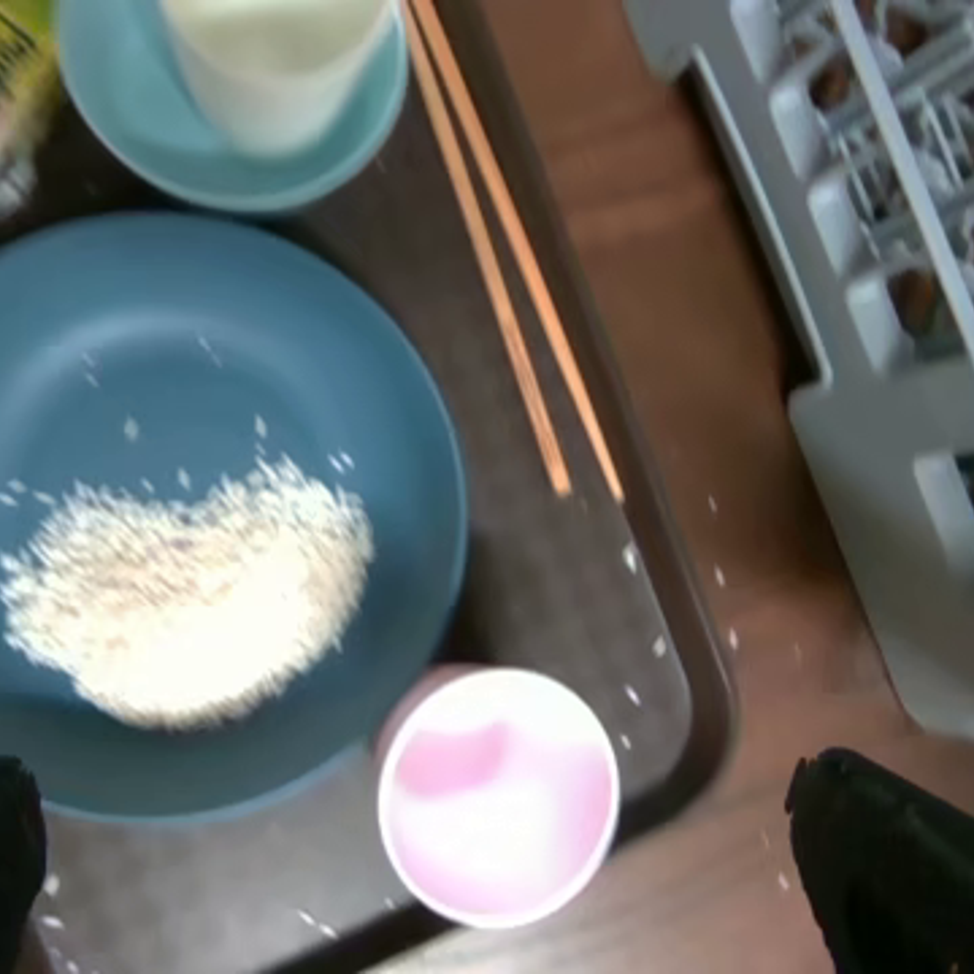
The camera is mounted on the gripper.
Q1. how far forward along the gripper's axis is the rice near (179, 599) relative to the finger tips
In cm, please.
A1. Roughly 20.6 cm ahead of the tips.

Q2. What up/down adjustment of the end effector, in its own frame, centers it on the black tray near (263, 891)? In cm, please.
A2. Shift 21.5 cm down.

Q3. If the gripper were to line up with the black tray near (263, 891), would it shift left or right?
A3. Should be left.

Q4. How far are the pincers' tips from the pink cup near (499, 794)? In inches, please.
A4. My estimate: 8.6 in.

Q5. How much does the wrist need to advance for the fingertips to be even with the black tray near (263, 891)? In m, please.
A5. 0.164 m or so.

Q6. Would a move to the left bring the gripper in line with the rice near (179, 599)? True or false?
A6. True.

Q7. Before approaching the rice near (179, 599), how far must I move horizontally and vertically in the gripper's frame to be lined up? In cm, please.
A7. Move 8.7 cm left and 10.9 cm down.

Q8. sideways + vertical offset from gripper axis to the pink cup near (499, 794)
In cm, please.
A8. Move 3.0 cm right and 15.4 cm down.

